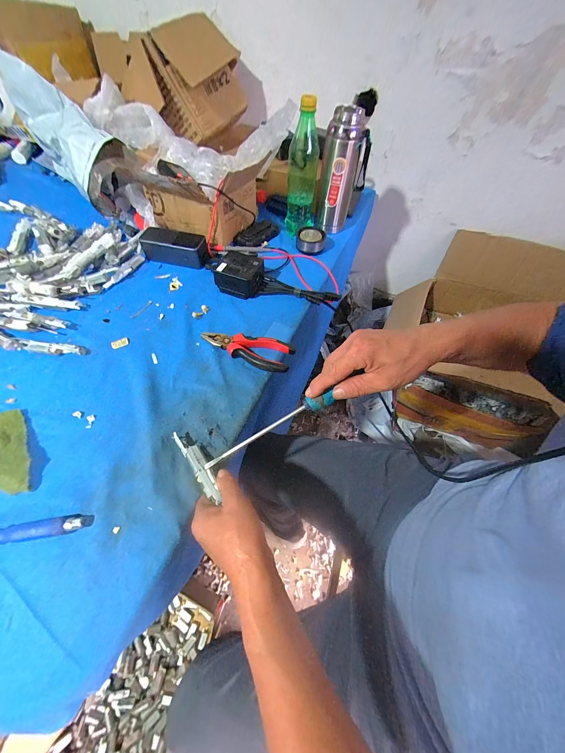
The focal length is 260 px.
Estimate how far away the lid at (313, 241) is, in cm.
61.2
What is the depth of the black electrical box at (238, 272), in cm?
52.2
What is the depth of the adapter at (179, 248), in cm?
56.6
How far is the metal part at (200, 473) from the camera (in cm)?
33.7
